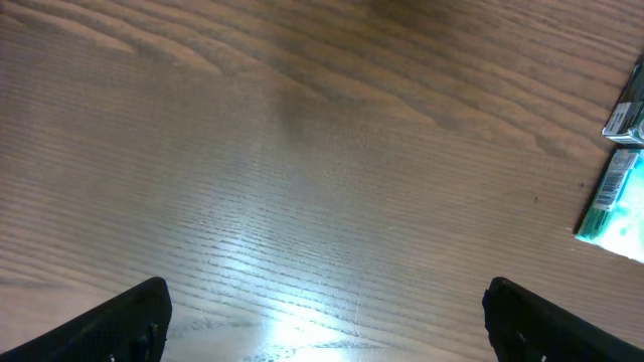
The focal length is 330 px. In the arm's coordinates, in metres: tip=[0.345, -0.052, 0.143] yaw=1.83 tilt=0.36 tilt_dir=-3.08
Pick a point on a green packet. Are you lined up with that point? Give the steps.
Green packet: pixel (611, 229)
Spot straight below the gripper: (309, 205)
Error right in the picture ≈ 0.218 m
Error up in the picture ≈ -0.014 m
Picture right, in the arm's axes = (cos(yaw), sin(yaw)) = (cos(1.83), sin(1.83)) = (-0.256, 0.967)
Picture up, in the arm's axes = (-sin(yaw), cos(yaw)) = (-0.967, -0.256)
Move = error right × picture right + error up × picture up = 0.218 × (-0.256, 0.967) + (-0.014) × (-0.967, -0.256) = (-0.042, 0.214) m
New position = tip + move = (0.345, -0.052) + (-0.042, 0.214) = (0.303, 0.162) m
Length of the move = √((-0.042)² + 0.214²) = 0.218 m
Lined up (within 0.02 m)? 0.218 ≥ 0.02, so no
